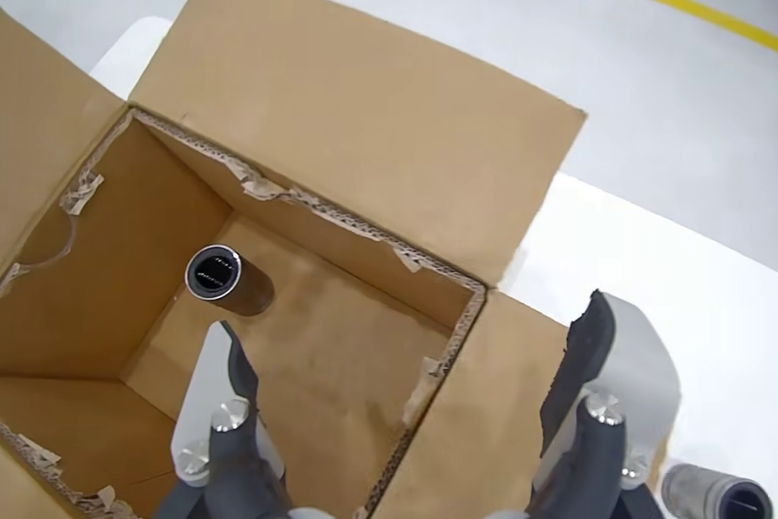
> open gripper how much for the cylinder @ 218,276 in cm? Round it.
Approximately 5 centimetres
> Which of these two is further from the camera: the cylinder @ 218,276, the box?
The cylinder
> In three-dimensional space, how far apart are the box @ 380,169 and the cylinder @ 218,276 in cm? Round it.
Approximately 21 centimetres
